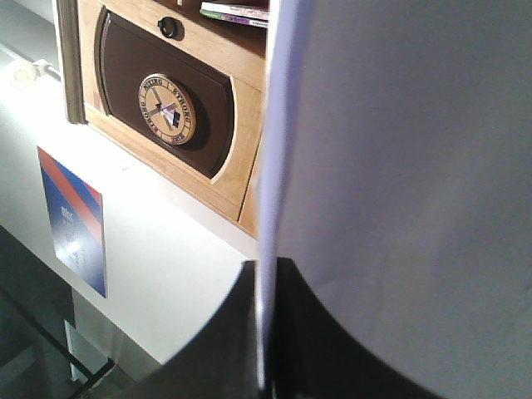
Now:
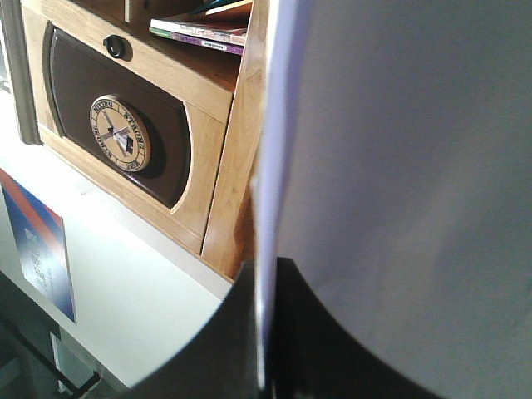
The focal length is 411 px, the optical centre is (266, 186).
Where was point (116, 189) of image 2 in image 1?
[159, 163]
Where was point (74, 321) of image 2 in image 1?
[105, 296]
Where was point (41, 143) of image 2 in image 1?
[86, 122]
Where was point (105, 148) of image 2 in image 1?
[151, 123]
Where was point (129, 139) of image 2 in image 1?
[176, 113]
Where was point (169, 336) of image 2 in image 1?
[201, 303]
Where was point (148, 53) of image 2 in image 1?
[199, 33]
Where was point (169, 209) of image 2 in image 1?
[209, 179]
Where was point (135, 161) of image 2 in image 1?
[180, 134]
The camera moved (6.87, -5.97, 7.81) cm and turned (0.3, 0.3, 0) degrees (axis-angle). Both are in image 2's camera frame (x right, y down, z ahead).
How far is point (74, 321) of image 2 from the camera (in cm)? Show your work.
Match in image 1: (105, 296)
Lens distortion: small
With the camera's turn undone = (105, 296) rotated by (-0.3, -0.3, 0) degrees = (102, 299)
Disparity in x = 102 - 74 = 28 px
Pixels from centre = 102 - 266 = -164 px
Depth = (focal length * move right - pixels from centre * move ahead) / disparity = (411 * 6.87 - (-164) * 7.81) / 28 = (2823.57 - (-1280.84)) / 28 = 4104.41 / 28 = 146.6 cm
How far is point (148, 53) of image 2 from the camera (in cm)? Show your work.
Match in image 1: (199, 33)
Lens distortion: small
With the camera's turn undone = (199, 33) rotated by (-0.3, -0.3, 0) degrees = (197, 35)
Disparity in x = 197 - 148 = 49 px
Pixels from centre = 197 - 266 = -69 px
Depth = (focal length * move right - pixels from centre * move ahead) / disparity = (411 * 6.87 - (-69) * 7.81) / 49 = (2823.57 - (-538.89)) / 49 = 3362.46 / 49 = 68.6 cm
